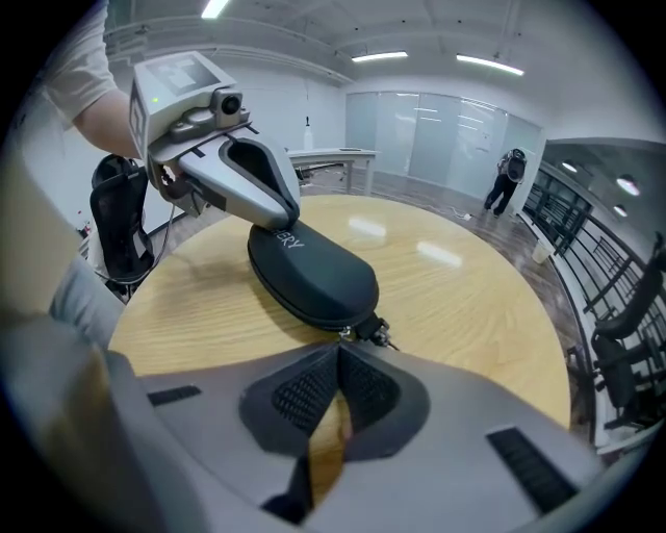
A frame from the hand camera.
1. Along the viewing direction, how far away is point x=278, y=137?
about 307.1 centimetres
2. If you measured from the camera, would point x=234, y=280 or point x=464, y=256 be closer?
point x=234, y=280
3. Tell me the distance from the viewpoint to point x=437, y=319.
about 13.0 centimetres
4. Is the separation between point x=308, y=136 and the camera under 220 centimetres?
yes
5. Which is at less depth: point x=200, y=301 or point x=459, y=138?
point x=200, y=301
